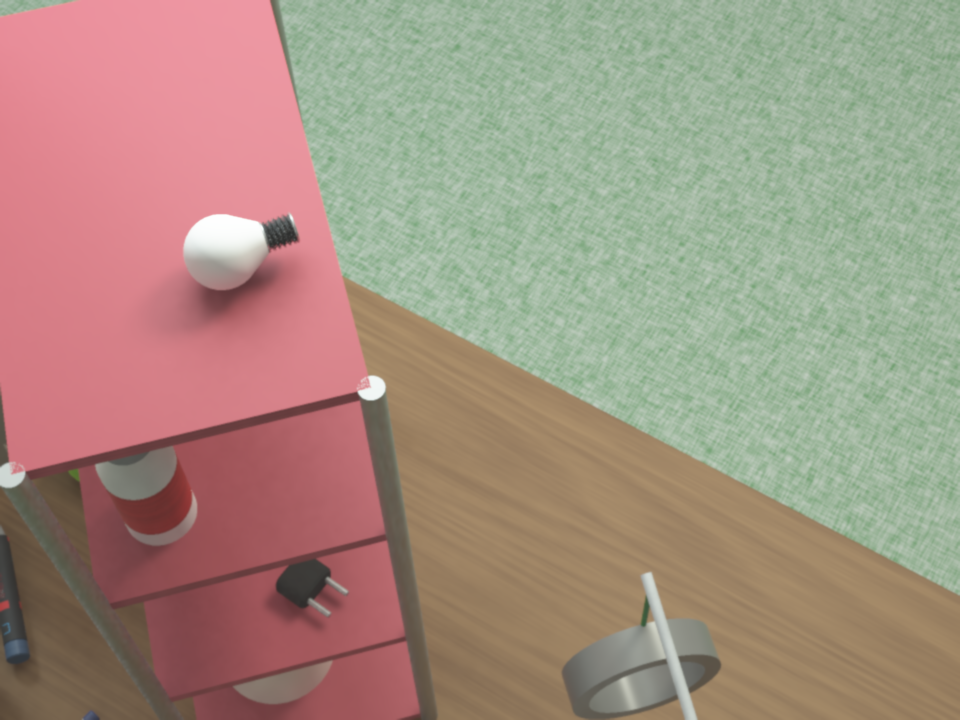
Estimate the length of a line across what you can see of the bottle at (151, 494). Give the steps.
Real size ≈ 4.1 cm
Edge pixels: (117, 510), (186, 480)
Size in pixels = sqrt((186 - 117)^2 + (510 - 480)^2) = 75 px
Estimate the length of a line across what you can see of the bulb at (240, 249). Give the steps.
Real size ≈ 3.2 cm
Edge pixels: (240, 218), (242, 282)
Size in pixels = sqrt((242 - 240)^2 + (282 - 218)^2) = 64 px
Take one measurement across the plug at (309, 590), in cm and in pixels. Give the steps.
Real size ≈ 3.3 cm
Edge pixels: (298, 606), (327, 567)
Size in pixels = sqrt((327 - 298)^2 + (606 - 567)^2) = 49 px
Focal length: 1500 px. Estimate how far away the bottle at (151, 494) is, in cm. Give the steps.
Distance = focal length * real size / size in pixels = 1500 * 4.1 / 75 = 82.0 cm
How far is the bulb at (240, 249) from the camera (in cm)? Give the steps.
Distance = focal length * real size / size in pixels = 1500 * 3.2 / 64 = 75.0 cm
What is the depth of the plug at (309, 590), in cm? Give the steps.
Distance = focal length * real size / size in pixels = 1500 * 3.3 / 49 = 101.0 cm
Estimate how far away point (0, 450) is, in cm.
124.8
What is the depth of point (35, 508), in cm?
73.1
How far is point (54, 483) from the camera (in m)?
1.281
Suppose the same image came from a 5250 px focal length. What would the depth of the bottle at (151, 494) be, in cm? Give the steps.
Distance = focal length * real size / size in pixels = 5250 * 4.1 / 75 = 287.0 cm
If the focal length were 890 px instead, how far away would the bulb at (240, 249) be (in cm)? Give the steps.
Distance = focal length * real size / size in pixels = 890 * 3.2 / 64 = 44.5 cm
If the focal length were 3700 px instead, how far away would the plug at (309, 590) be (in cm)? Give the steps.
Distance = focal length * real size / size in pixels = 3700 * 3.3 / 49 = 249.2 cm
